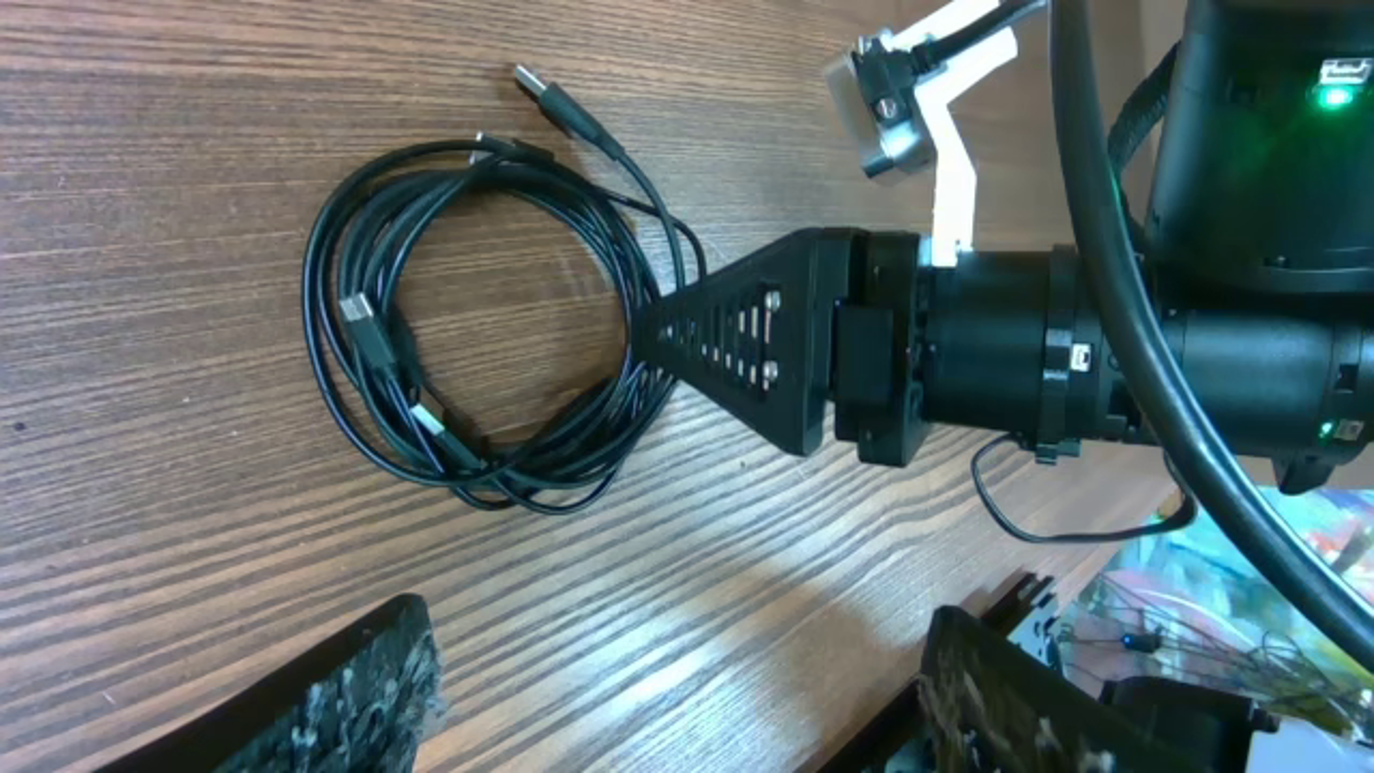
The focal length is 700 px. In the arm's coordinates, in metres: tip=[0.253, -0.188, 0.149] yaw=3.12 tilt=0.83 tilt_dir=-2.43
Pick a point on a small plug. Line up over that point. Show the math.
Small plug: pixel (561, 108)
Where the gripper would land: (357, 512)
Gap right in the image ≈ 0.064 m
Gap up in the image ≈ 0.149 m
Image right, in the arm's axes = (cos(yaw), sin(yaw)) = (cos(3.12), sin(3.12)) = (-1.000, 0.022)
Image up, in the arm's axes = (-sin(yaw), cos(yaw)) = (-0.022, -1.000)
Move = gap right · image right + gap up · image up = 0.064 · (-1.000, 0.022) + 0.149 · (-0.022, -1.000) = (-0.067, -0.148) m
Target = tip + move = (0.253, -0.188) + (-0.067, -0.148) = (0.186, -0.336) m
Length of the move = √((-0.067)² + (-0.148)²) = 0.162 m
Already lined up (within 0.02 m)? 0.162 ≥ 0.02, so no
